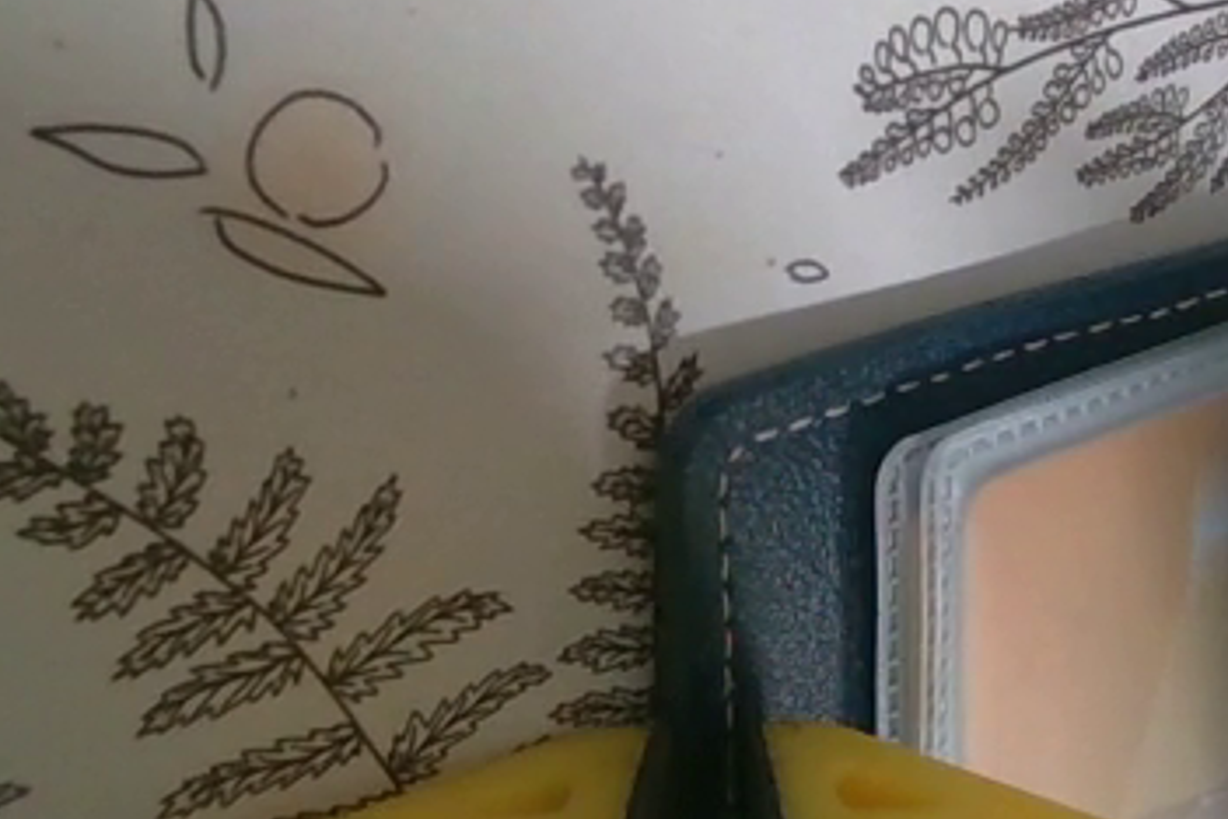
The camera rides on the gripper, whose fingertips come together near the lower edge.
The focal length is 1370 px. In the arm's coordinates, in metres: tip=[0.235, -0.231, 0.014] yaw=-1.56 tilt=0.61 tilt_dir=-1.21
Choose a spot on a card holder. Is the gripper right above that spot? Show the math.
Card holder: pixel (781, 526)
Going straight down, the gripper lands at: (706, 781)
Error right in the image ≈ 0.005 m
Error up in the image ≈ 0.018 m
Image right, in the arm's axes = (cos(yaw), sin(yaw)) = (cos(-1.56), sin(-1.56)) = (0.011, -1.000)
Image up, in the arm's axes = (-sin(yaw), cos(yaw)) = (1.000, 0.011)
Move = error right × image right + error up × image up = 0.005 × (0.011, -1.000) + 0.018 × (1.000, 0.011) = (0.018, -0.005) m
Target = tip + move = (0.235, -0.231) + (0.018, -0.005) = (0.253, -0.236) m
Distance to move = √(0.018² + (-0.005)²) = 0.019 m
Lined up (within 0.02 m)? 0.019 < 0.02, so yes
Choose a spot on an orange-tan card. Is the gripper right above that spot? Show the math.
Orange-tan card: pixel (1107, 561)
Going straight down, the gripper lands at: (706, 781)
Error right in the image ≈ 0.033 m
Error up in the image ≈ 0.010 m
Image right, in the arm's axes = (cos(yaw), sin(yaw)) = (cos(-1.56), sin(-1.56)) = (0.011, -1.000)
Image up, in the arm's axes = (-sin(yaw), cos(yaw)) = (1.000, 0.011)
Move = error right × image right + error up × image up = 0.033 × (0.011, -1.000) + 0.010 × (1.000, 0.011) = (0.010, -0.033) m
Target = tip + move = (0.235, -0.231) + (0.010, -0.033) = (0.245, -0.264) m
Distance to move = √(0.010² + (-0.033)²) = 0.034 m
Lined up (within 0.02 m)? 0.034 ≥ 0.02, so no
